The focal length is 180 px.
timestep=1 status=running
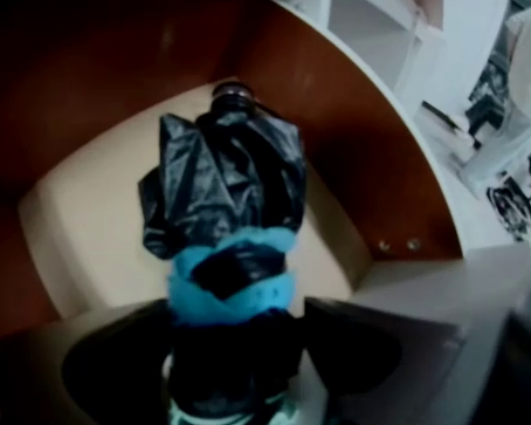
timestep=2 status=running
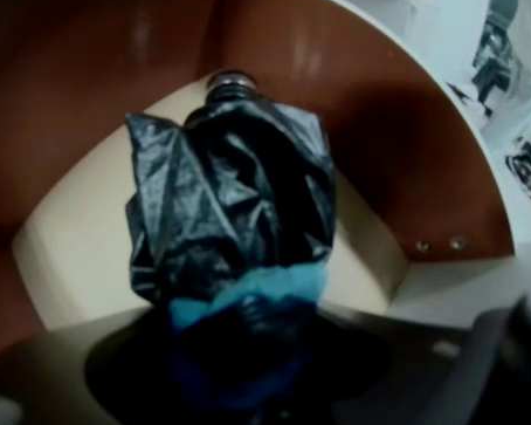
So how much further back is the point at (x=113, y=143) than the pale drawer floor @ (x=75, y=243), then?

0.8 inches

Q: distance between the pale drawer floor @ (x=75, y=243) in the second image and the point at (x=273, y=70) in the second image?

7.7 inches

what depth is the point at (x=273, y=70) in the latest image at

4.6 inches

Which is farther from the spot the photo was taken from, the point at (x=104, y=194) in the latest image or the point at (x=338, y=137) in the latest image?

The point at (x=338, y=137) in the latest image

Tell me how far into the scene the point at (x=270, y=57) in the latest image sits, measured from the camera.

4.3 inches

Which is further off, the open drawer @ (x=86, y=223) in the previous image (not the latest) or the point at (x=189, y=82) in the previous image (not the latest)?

The point at (x=189, y=82) in the previous image (not the latest)

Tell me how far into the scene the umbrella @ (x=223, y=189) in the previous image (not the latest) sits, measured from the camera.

4.1 inches

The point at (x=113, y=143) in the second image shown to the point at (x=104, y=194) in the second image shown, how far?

1.6 inches

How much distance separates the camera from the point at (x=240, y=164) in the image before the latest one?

4.4 inches

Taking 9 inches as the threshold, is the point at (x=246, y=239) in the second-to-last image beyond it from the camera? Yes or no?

No

